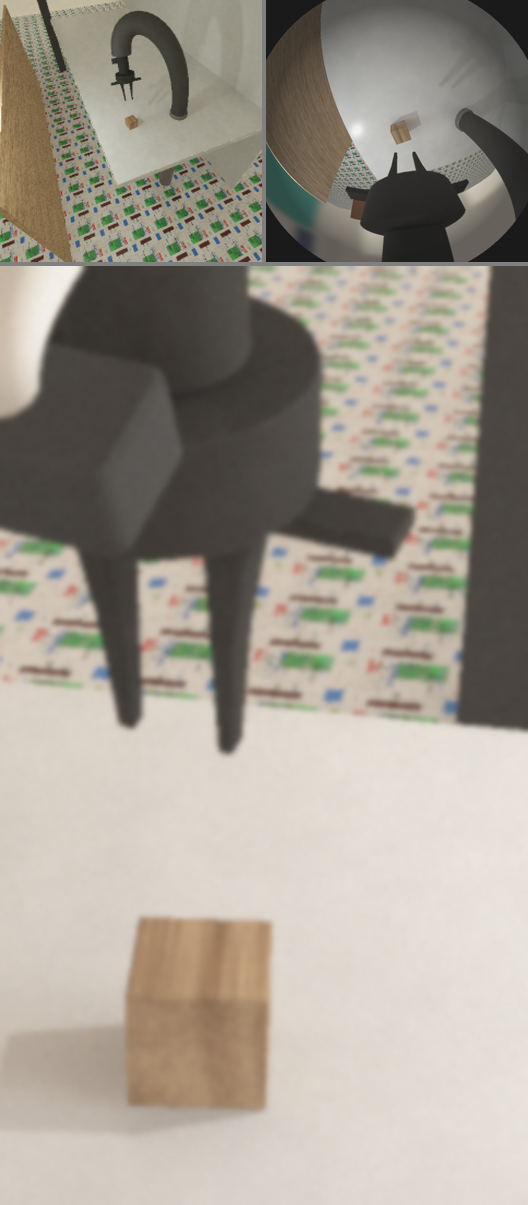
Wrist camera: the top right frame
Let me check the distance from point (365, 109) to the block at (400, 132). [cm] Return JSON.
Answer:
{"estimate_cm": 12.2}
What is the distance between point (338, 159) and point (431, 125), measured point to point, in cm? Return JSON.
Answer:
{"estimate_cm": 67.7}
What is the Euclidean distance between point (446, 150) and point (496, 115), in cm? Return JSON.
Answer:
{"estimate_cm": 37.6}
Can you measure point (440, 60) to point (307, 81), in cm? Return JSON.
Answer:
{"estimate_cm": 73.2}
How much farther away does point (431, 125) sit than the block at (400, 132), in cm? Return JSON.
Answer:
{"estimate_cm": 4.8}
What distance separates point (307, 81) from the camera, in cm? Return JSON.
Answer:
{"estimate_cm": 33.3}
